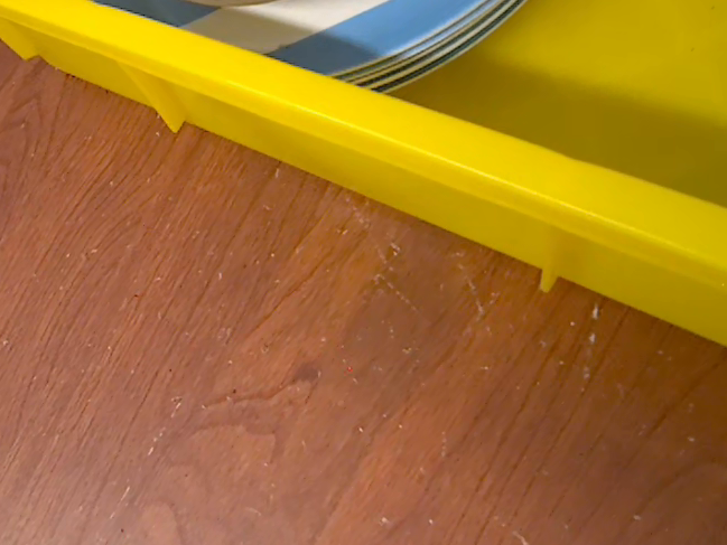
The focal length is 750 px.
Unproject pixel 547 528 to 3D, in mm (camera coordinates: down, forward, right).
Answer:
(75, 278, 51)

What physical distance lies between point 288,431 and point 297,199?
88 mm

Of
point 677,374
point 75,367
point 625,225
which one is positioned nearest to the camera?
point 625,225

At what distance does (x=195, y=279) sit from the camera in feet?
1.051

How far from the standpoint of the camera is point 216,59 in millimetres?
232

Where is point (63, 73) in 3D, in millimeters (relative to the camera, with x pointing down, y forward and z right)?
(-96, 363, -149)

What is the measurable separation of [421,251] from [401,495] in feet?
0.272

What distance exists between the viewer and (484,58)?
31.9 cm

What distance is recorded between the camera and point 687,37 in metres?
0.311

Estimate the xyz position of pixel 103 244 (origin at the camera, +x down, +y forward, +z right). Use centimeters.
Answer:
(-1.2, 33.2, -11.5)

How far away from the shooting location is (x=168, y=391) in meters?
0.308

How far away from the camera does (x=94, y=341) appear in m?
0.319

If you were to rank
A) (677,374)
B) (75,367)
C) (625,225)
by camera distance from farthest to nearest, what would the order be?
(75,367) → (677,374) → (625,225)

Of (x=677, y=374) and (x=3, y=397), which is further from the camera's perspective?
(x=3, y=397)

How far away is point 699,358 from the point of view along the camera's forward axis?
0.288 meters

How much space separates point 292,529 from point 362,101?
15.0 cm

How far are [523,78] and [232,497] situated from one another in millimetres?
179

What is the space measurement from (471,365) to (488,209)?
6.3 centimetres

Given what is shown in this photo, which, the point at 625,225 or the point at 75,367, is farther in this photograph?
the point at 75,367

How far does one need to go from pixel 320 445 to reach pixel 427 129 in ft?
0.419

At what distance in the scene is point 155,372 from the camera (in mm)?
311

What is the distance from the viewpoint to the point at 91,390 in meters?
0.313

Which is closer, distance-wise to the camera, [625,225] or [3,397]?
[625,225]
